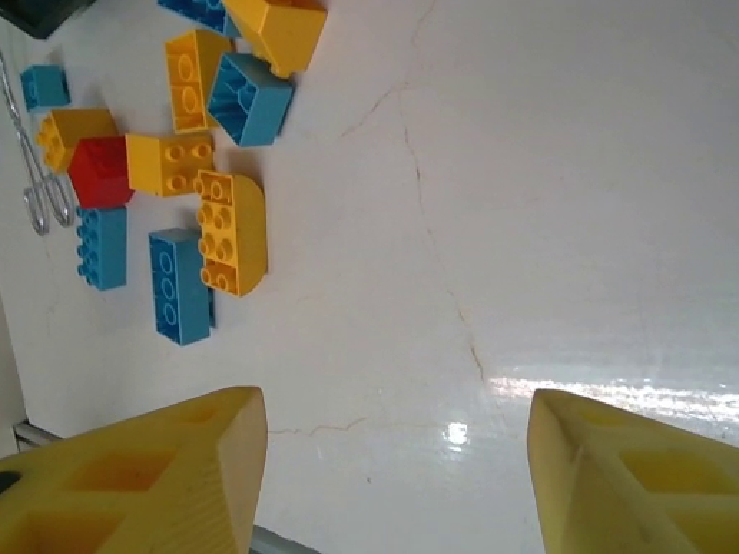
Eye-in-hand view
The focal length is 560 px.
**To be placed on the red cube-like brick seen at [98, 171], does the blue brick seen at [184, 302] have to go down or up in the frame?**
up

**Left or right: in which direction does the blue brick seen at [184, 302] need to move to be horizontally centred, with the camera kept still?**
right

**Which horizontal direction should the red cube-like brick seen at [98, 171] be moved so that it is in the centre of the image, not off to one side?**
right

